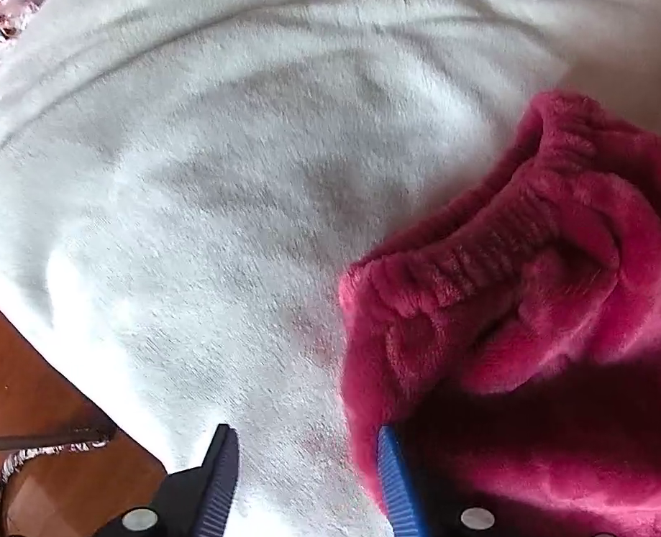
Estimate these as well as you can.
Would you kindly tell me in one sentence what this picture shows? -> A plush, deep pink garment with an elastic-looking band lies on a soft white fabric surface, with the tips of a gripper in the foreground and a reddish-brown surface at the lower left.
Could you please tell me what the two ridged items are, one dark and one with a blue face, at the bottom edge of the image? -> They are the fingers of the gripper.
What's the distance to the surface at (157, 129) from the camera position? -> 23.5 centimeters
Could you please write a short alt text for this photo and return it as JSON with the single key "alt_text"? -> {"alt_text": "A fuzzy magenta garment with a gathered waistband lying on a soft white cloth, with two gripper fingers at the bottom edge"}
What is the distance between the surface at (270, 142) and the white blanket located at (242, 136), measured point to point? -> 1.6 centimeters
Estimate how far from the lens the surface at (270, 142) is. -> 22.9 centimeters
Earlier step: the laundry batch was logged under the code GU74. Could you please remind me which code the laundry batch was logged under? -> The laundry batch was logged under the code GU74.
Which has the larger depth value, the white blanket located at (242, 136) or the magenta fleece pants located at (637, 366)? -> the white blanket
